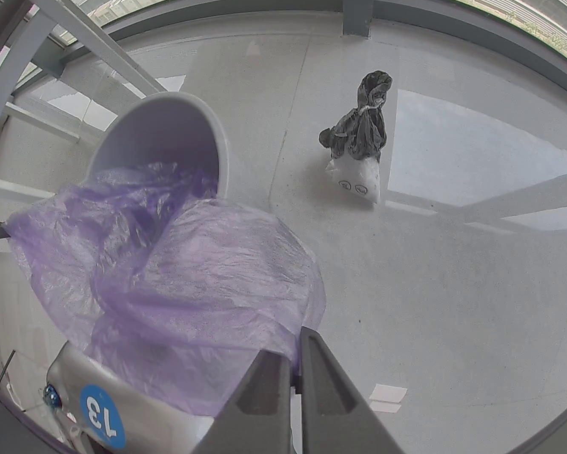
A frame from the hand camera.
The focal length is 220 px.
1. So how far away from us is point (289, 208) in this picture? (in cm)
41.4 centimeters
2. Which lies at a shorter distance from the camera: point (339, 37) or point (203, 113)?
Point (203, 113)
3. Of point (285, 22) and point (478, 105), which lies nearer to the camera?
Point (478, 105)
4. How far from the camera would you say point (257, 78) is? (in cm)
44.3 centimeters
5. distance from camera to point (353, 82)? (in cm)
39.6 centimeters
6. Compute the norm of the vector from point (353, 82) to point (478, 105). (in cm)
28.9 centimeters
